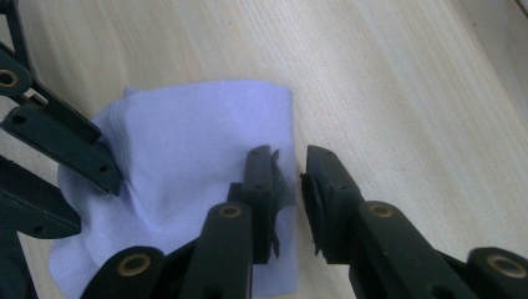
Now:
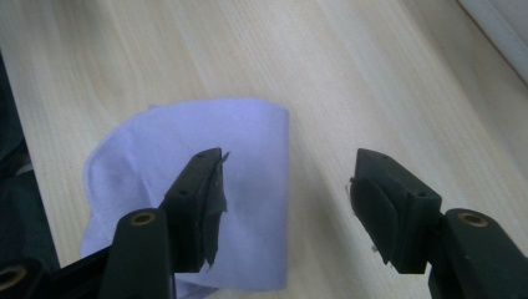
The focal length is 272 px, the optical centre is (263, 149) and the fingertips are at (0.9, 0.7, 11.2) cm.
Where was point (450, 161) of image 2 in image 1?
[479, 153]
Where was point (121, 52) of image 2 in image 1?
[98, 20]
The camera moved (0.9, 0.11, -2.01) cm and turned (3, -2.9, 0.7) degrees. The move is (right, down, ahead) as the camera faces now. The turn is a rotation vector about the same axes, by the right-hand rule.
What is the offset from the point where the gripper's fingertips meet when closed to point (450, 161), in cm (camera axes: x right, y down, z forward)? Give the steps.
Same point in image 1: (479, 153)
Lens distortion: small
Corrected for the turn = (479, 153) rotated by (-3, 2.9, -0.7) degrees = (503, 165)
Disparity in x = 503 − 450 = 53 px
Pixels from centre = 503 − 263 = 240 px
Depth = (focal length × move right − pixels from centre × move ahead) ÷ disparity = (272 × 0.9 − 240 × (-2.01)) ÷ 53 = (244.8 − (-482.4)) ÷ 53 = 727.2 ÷ 53 = 13.7 cm
Right of the camera = (x − centre x) × depth ÷ focal length = (450 − 263) × 13.7 ÷ 272 = 9.4 cm
Down from the camera = (y − centre y) × depth ÷ focal length = (161 − 149) × 13.7 ÷ 272 = 0.6 cm
From the fingertips = (right, down, depth) − fingertips = (9.4, 0.6, 13.7) − (0.9, 0.7, 11.2) = (8.5, -0.1, 2.5) cm
Between the fingers? no
